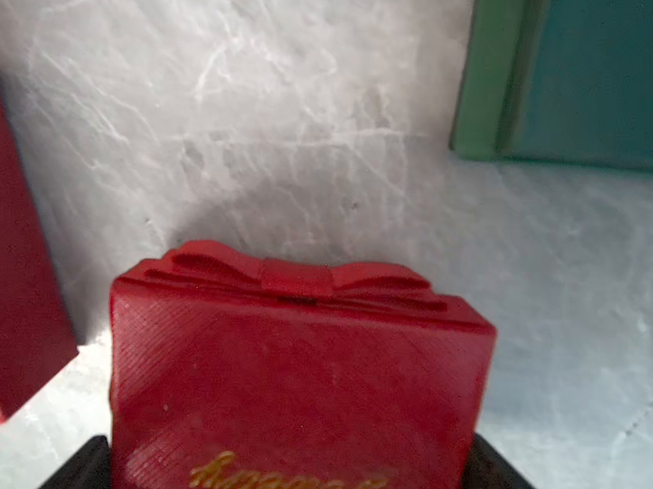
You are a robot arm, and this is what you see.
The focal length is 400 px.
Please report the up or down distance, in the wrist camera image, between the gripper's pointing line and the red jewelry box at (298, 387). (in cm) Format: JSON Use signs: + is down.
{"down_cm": -2.1}
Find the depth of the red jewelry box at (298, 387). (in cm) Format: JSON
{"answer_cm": 8.6}
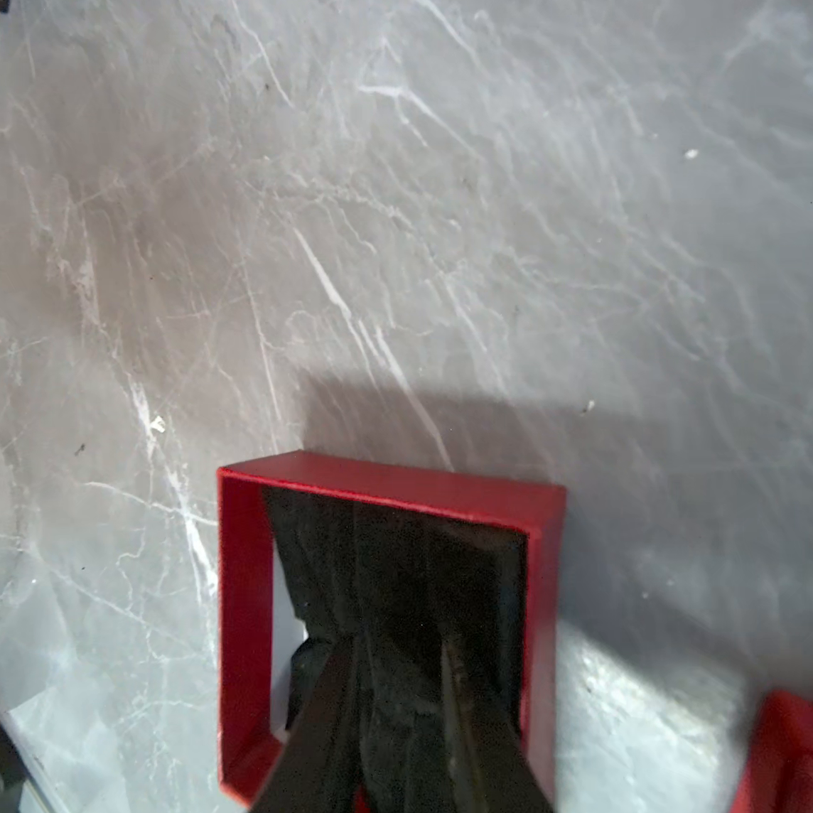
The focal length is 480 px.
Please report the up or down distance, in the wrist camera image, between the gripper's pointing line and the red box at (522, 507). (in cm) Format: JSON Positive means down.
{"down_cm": -2.3}
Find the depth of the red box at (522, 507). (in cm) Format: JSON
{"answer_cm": 9.9}
